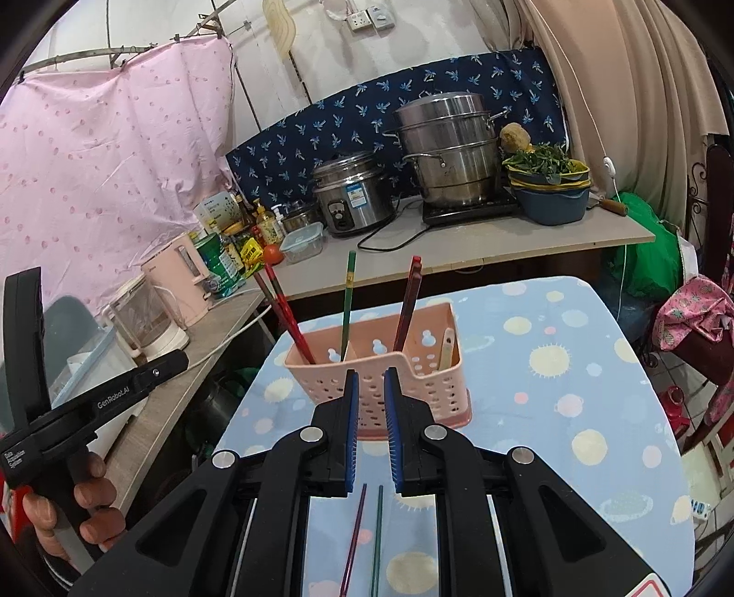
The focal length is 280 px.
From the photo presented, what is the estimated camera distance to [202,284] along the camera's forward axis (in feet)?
2.549

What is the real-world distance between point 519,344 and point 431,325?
7.04 inches

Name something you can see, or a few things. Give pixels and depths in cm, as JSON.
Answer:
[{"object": "spotted blue tablecloth", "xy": [573, 381], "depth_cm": 29.4}]

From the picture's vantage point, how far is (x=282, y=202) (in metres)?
1.253

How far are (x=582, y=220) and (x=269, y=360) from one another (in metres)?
0.853

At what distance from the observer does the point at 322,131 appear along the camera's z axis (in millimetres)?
974

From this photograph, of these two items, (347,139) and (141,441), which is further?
(347,139)

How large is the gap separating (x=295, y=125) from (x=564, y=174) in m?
0.998

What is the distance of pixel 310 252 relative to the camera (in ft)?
2.924

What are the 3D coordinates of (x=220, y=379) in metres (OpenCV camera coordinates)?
(-0.413, 0.198, 0.699)

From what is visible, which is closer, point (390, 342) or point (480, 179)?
point (390, 342)

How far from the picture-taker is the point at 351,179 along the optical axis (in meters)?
0.826

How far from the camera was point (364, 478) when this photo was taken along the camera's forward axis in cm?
30.1

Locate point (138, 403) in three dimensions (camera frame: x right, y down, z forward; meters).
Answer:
(-0.509, 0.210, 0.447)

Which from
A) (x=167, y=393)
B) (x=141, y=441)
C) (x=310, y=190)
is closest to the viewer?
(x=141, y=441)

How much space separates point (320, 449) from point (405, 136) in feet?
2.677

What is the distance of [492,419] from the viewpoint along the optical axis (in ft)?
1.002

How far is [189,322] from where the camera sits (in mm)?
715
